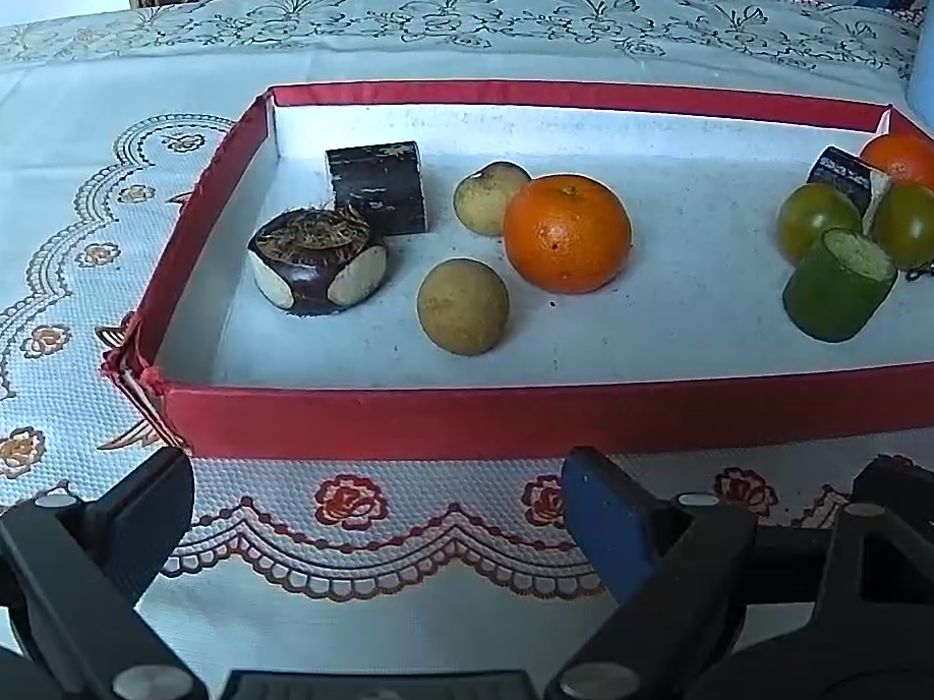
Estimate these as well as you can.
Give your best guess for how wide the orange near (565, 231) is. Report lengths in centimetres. Close to 4.3 cm.
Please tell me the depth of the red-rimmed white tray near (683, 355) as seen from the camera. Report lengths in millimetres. 226 mm from the camera.
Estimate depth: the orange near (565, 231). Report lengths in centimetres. It's about 23.6 cm away.
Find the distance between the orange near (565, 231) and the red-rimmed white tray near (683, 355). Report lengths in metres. 0.055 m or so.
